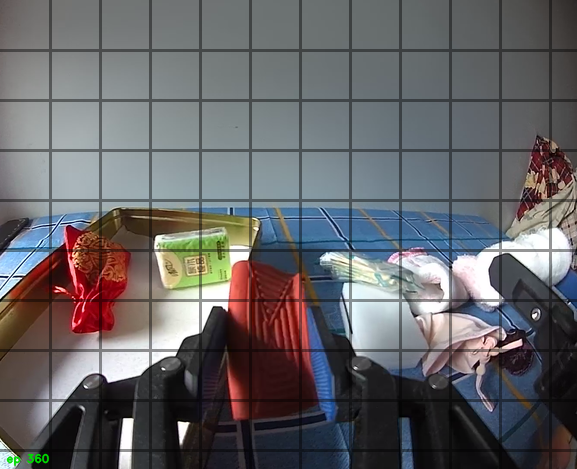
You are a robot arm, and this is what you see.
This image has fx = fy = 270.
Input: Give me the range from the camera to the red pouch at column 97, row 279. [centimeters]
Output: ~19 centimetres.
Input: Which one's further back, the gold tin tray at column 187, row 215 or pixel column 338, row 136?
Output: Pixel column 338, row 136.
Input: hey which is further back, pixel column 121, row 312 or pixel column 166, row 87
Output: Pixel column 166, row 87.
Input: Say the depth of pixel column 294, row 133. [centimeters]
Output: ~41 centimetres.
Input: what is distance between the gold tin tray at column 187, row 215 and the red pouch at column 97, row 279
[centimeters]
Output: ~13 centimetres.
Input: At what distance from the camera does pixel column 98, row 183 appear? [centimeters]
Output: ~36 centimetres.
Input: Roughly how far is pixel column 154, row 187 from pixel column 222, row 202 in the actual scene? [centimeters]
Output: ~12 centimetres.
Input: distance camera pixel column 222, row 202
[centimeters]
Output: ~43 centimetres.
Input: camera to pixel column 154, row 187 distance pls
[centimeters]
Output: ~39 centimetres.
